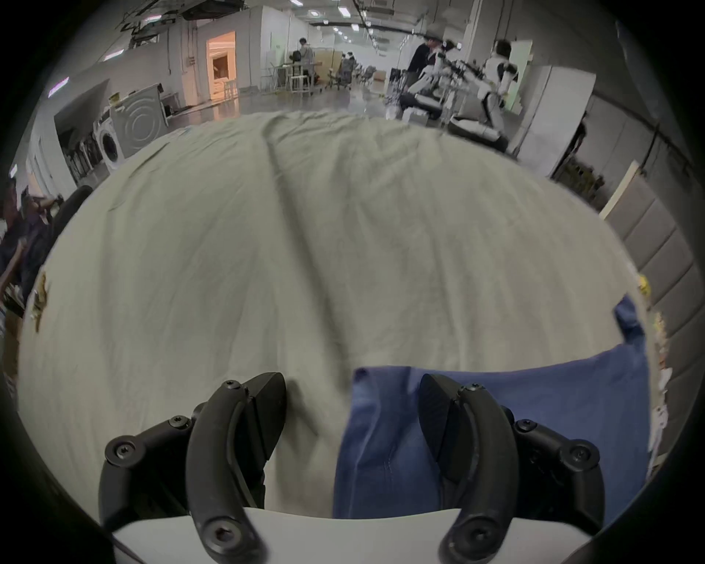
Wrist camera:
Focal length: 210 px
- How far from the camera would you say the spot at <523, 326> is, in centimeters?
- 12.4 centimeters, roughly.
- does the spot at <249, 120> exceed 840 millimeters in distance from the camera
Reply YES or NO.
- NO
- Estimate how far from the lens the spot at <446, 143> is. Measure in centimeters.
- I'd say 35.2 centimeters.
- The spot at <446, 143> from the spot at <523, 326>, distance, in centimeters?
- Roughly 40.7 centimeters.
